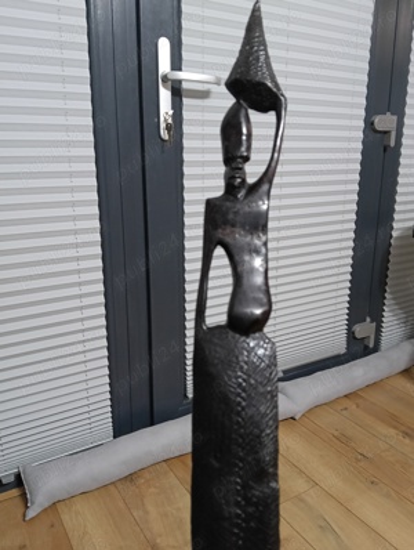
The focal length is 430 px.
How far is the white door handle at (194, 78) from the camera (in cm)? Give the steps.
Edges: (165, 37), (165, 141)
True size ≈ 26.2 cm
Size in pixels = 141 - 37 = 104 px
Distance = focal length · true size / size in pixels = 430 · 26.2 / 104 = 108.3 cm
